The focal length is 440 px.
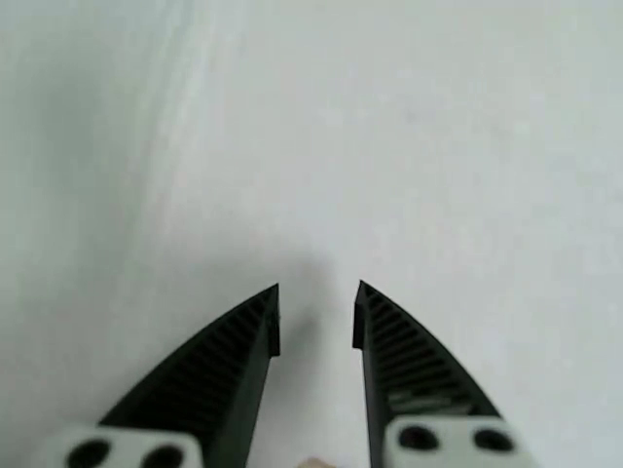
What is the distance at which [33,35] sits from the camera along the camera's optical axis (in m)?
0.18

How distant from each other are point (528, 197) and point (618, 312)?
1.94 inches

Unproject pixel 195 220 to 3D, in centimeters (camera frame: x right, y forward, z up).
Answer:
(-4.3, 16.4, 0.5)

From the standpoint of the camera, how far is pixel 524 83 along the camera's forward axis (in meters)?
0.17

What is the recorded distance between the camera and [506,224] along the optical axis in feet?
0.52

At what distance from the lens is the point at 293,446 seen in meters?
0.15

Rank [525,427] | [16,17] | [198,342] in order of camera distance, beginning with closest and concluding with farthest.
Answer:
[198,342] < [525,427] < [16,17]

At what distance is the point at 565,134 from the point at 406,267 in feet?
0.25

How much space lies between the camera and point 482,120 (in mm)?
163

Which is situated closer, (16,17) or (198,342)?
(198,342)

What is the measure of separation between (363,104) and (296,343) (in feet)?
0.30

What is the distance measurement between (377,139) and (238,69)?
6.1 cm

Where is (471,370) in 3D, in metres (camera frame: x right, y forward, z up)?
(0.055, 0.152, -0.047)

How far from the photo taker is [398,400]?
0.08 metres

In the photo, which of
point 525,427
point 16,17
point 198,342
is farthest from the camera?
point 16,17

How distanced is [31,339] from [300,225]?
0.11 m

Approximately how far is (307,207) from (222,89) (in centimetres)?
5.7

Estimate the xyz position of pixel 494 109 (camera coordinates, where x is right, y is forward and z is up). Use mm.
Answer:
(68, 164, 46)

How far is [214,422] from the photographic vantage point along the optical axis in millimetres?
80

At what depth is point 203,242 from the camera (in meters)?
0.16

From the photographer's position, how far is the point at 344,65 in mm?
169

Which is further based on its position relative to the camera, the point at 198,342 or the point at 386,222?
the point at 386,222
